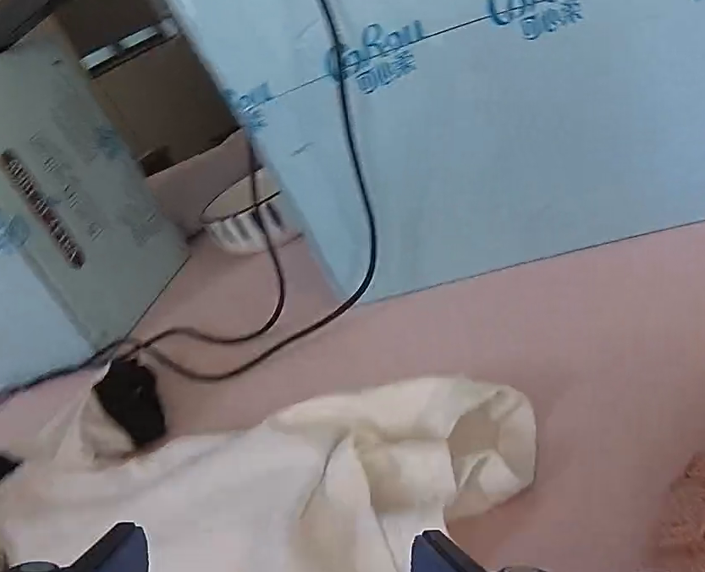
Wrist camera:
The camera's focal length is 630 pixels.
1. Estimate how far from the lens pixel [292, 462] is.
24.2cm
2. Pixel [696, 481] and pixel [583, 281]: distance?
17.0cm
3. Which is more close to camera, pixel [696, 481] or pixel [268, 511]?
Pixel [696, 481]
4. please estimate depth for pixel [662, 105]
28.5cm
